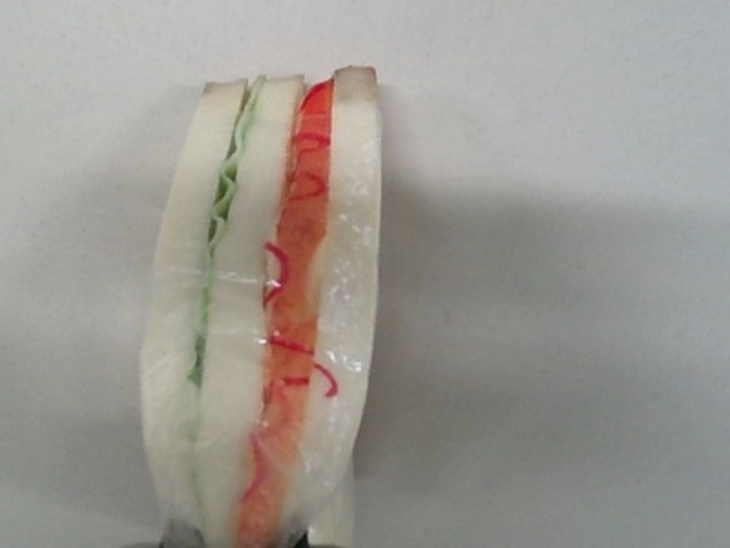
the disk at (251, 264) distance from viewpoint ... Disk not visible
depth reading for the spot at (564, 30) ... 20.2 cm
direct distance the spot at (413, 346)–the spot at (88, 139) ... 11.6 cm
sandwich (x, y) ... (263, 335)
